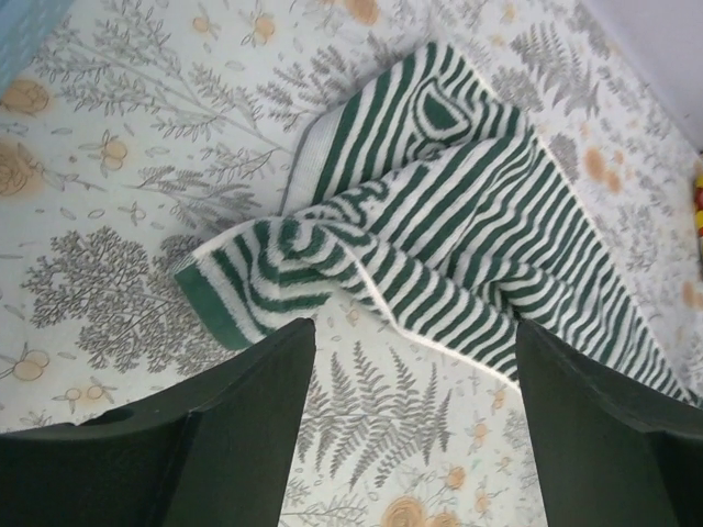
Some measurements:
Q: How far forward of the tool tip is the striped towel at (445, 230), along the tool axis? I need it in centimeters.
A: Measured along the approach axis, the fingertips are short of the striped towel at (445, 230) by 18.2 centimeters.
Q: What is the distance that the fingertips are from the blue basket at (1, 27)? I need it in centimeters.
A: From the end effector fingertips to the blue basket at (1, 27) it is 18.7 centimeters.
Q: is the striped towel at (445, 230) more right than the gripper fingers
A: Yes.
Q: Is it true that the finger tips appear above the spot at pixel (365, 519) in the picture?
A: Yes.
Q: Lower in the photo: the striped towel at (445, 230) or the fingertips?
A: In the photo, the fingertips appear lower than the striped towel at (445, 230).
